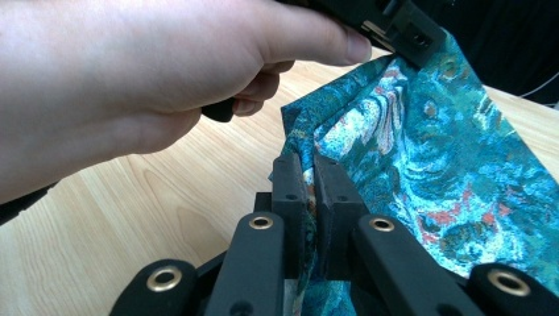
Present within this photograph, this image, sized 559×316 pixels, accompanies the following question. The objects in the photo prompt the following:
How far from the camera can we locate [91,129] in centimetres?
10.4

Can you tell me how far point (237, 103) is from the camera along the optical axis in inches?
6.25

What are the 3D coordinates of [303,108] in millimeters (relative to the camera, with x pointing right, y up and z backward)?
(11, 21, -122)

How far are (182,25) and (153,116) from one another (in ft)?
0.127

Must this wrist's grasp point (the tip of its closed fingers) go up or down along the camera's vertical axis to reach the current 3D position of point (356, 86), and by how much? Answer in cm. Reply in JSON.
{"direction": "up", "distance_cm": 4.0}

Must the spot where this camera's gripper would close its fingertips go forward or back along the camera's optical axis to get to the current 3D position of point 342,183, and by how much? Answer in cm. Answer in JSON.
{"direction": "back", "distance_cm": 3.1}

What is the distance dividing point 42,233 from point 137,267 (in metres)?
0.082

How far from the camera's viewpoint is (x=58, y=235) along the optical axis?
0.687 feet

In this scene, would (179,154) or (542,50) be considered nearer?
(179,154)

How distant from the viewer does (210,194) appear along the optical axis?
247 mm

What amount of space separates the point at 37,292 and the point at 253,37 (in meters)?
0.205

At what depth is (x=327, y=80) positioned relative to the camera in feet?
1.379

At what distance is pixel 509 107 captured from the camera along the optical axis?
0.387 m

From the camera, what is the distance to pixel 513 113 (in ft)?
1.232

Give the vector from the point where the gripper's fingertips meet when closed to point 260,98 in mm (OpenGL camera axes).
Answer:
(-19, 40, -48)

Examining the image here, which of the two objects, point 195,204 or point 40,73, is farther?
point 195,204

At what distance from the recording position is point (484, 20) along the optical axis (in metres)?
1.678

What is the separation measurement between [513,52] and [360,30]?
6.761ft

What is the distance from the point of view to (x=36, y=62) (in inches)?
3.27

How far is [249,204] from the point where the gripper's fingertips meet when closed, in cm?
13.6

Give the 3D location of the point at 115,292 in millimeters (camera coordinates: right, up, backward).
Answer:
(-104, -86, -180)

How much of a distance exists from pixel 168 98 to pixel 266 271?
3.11 inches

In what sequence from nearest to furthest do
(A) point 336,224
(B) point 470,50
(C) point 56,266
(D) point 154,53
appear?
(A) point 336,224 → (D) point 154,53 → (C) point 56,266 → (B) point 470,50

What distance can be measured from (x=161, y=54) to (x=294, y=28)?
5.1cm

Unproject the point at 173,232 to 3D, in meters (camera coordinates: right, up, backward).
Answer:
(-0.080, -0.057, -0.216)

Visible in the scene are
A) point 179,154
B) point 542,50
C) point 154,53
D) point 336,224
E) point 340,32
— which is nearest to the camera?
point 336,224

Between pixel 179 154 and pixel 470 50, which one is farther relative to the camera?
pixel 470 50
